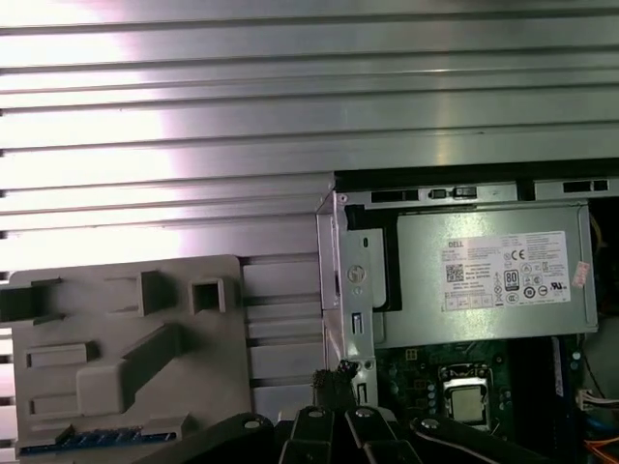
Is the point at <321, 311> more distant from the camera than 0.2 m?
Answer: yes
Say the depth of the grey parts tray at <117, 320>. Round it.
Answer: Depth: 0.36 m.
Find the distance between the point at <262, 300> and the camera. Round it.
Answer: 0.37 m, roughly.
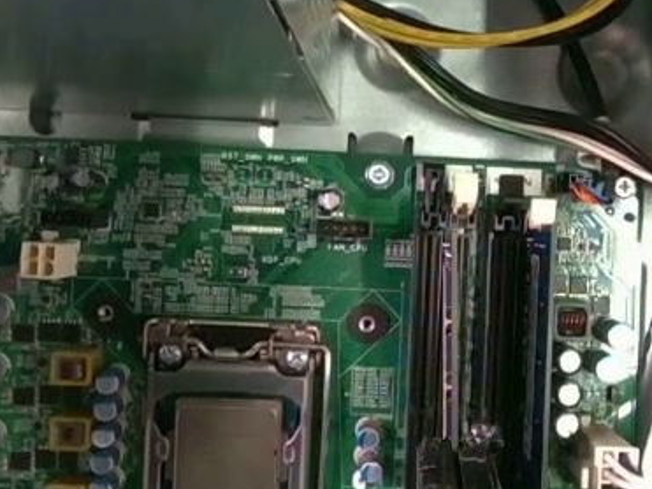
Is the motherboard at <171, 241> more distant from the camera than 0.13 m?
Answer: yes
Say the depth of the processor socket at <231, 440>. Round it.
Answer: Depth: 0.20 m.
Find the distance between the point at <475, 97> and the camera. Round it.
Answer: 0.19 m, roughly.
